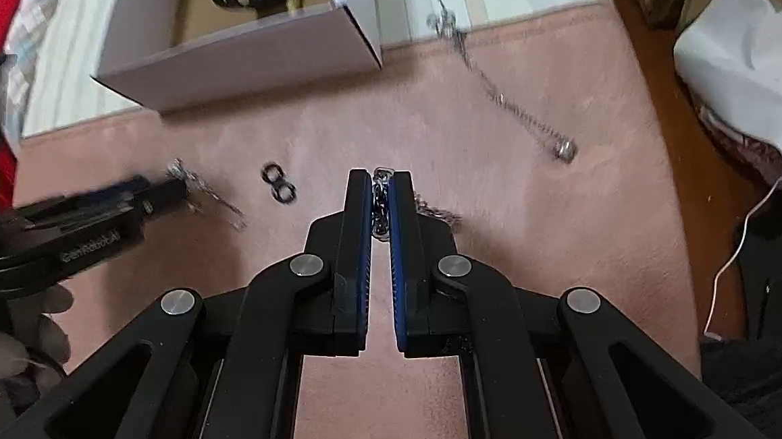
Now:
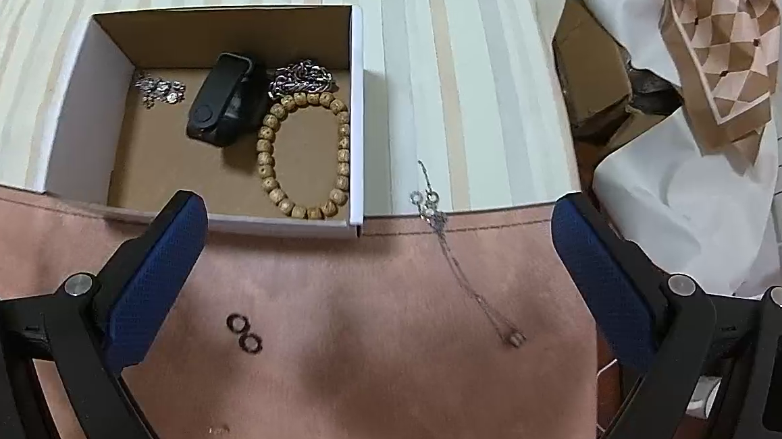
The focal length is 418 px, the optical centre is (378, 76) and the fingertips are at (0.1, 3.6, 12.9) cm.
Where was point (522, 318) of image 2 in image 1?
[569, 128]
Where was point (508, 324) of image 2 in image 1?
[553, 136]
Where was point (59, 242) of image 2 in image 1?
[123, 148]
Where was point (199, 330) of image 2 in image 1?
[236, 188]
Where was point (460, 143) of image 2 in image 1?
out of view
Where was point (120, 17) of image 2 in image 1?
out of view
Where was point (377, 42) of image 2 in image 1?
out of view
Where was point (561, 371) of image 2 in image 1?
[628, 189]
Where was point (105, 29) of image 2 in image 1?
out of view
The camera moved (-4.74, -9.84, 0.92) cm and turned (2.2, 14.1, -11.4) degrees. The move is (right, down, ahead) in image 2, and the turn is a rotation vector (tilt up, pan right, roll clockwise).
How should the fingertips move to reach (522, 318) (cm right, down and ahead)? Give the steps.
In image 1: (569, 128)
Lens distortion: too large to triangulate
Depth ≈ 21.3 cm
Right of the camera ≈ 8.8 cm
Down from the camera ≈ 14.9 cm
Offset = (right, down, depth) − fingertips = (8.8, 14.9, 21.3) − (0.1, 3.6, 12.9) = (8.7, 11.3, 8.4) cm
Between the fingers? no
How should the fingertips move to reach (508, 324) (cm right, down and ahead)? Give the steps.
In image 1: (553, 136)
Lens distortion: too large to triangulate
Depth ≈ 21.1 cm
Right of the camera ≈ 7.8 cm
Down from the camera ≈ 15.0 cm
Offset = (right, down, depth) − fingertips = (7.8, 15.0, 21.1) − (0.1, 3.6, 12.9) = (7.7, 11.4, 8.2) cm
Between the fingers? no
